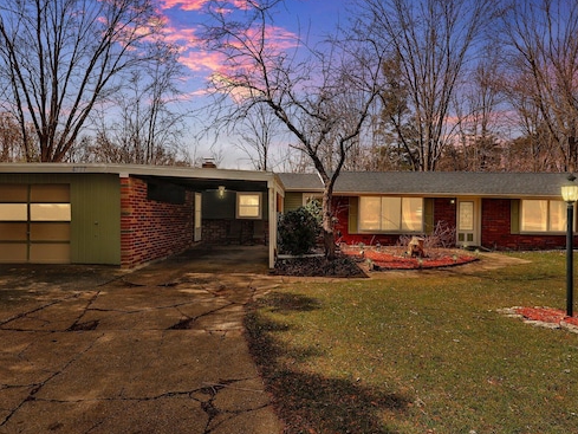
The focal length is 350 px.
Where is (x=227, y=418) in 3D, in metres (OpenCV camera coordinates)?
(-0.51, 1.65, 2.86)

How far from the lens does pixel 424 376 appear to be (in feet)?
12.1

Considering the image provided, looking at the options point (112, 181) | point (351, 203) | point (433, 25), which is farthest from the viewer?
point (433, 25)

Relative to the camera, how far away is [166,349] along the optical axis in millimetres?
4310

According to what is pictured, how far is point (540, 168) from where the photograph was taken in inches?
1137

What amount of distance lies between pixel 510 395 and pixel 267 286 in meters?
5.28

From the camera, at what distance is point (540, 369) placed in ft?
12.8

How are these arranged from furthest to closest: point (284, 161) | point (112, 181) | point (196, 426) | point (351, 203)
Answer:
point (284, 161)
point (351, 203)
point (112, 181)
point (196, 426)

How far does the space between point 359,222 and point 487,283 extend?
7.23 m

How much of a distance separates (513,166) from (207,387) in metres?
35.2

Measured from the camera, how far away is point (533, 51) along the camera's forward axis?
1980 cm

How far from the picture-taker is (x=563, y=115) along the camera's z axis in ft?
62.1

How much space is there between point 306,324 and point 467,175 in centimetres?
1494

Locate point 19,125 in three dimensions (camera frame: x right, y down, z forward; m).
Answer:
(-16.85, -5.68, 21.59)

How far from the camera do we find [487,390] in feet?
11.2

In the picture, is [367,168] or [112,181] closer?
[112,181]

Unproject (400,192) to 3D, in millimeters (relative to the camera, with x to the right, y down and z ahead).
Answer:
(4820, -1080, 15311)

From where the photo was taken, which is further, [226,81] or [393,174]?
[393,174]

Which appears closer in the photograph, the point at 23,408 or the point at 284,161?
the point at 23,408

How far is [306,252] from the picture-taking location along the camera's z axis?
38.0 ft

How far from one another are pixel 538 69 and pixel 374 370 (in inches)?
901

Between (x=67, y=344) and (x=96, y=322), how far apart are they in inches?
35.9

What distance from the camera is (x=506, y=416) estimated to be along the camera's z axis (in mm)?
2976
